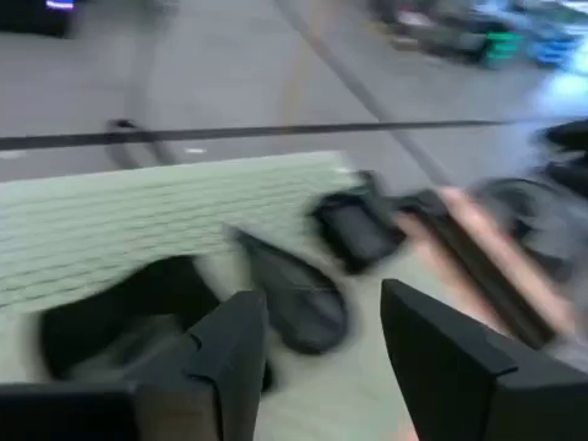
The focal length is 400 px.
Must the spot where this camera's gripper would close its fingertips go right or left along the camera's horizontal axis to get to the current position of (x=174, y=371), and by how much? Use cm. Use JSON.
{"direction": "left", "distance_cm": 2.5}

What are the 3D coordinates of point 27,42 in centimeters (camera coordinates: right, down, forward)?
(-127.8, -85.4, 185.8)

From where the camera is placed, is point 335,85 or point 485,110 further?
point 485,110

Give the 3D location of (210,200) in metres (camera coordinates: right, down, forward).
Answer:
(-0.061, -0.014, 0.286)

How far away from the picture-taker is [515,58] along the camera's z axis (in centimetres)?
475.7

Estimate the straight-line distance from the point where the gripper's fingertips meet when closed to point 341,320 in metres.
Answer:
0.13

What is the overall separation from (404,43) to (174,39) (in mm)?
2425

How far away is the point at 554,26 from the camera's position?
13.898 ft

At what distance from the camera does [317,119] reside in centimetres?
240.0

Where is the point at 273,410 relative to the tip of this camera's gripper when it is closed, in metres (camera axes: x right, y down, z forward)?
(-0.018, 0.079, 0.096)

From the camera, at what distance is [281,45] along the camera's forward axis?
9.391 ft

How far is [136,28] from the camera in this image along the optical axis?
2304 mm

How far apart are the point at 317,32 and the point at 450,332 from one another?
356.1 centimetres

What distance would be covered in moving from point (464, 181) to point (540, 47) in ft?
9.53

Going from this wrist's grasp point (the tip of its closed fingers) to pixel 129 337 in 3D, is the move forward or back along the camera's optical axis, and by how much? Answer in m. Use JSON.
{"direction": "forward", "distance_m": 0.086}

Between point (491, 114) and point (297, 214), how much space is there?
3758 millimetres

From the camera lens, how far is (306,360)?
0.23m

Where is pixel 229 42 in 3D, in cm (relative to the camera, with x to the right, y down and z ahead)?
(-42.7, -118.0, 262.1)

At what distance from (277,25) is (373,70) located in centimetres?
83.2

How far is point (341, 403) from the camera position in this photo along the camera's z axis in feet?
0.73

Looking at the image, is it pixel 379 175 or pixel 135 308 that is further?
pixel 379 175

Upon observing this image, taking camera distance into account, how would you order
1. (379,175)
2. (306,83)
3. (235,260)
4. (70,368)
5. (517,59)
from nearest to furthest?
1. (70,368)
2. (235,260)
3. (379,175)
4. (306,83)
5. (517,59)

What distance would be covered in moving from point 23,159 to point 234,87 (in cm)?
120.8

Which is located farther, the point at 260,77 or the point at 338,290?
the point at 260,77

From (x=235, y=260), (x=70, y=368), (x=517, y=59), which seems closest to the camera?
(x=70, y=368)

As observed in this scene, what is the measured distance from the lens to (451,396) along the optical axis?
2.77 inches

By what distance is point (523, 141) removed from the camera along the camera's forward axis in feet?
11.25
